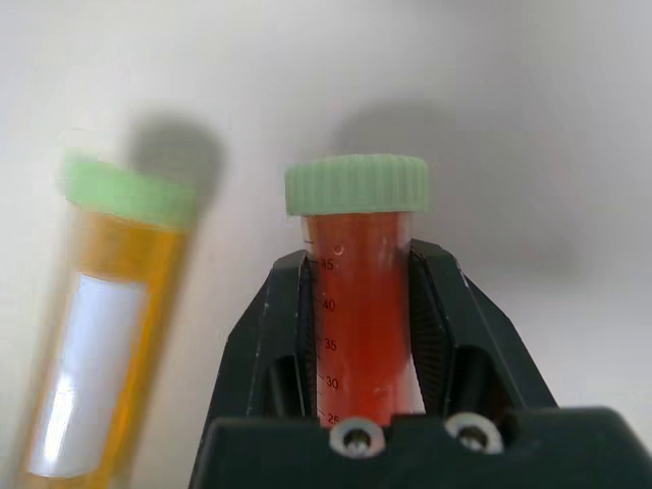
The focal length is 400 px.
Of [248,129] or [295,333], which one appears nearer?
[295,333]

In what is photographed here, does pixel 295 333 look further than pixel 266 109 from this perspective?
No

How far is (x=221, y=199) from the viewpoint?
108 mm

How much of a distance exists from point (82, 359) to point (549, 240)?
0.394ft

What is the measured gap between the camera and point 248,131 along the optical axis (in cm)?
10.8

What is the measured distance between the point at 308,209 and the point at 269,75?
4.6 centimetres

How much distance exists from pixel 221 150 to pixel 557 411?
0.308ft

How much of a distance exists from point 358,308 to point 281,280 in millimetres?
17

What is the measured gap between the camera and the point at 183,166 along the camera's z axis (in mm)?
109

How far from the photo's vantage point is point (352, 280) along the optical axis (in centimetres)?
8.6

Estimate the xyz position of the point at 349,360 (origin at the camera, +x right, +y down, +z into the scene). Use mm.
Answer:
(6, 25, 88)

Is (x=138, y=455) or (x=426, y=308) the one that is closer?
(x=426, y=308)

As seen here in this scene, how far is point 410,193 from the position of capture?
0.085 m

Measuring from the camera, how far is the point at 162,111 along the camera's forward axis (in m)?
0.111

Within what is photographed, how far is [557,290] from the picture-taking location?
0.098 meters

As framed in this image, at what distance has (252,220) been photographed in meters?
0.105

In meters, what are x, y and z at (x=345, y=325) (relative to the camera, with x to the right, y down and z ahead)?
(0.005, 0.018, 0.087)

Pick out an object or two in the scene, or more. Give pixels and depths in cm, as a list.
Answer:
- yellow tube [107, 317]: 9.9 cm
- red test tube [359, 276]: 8.5 cm
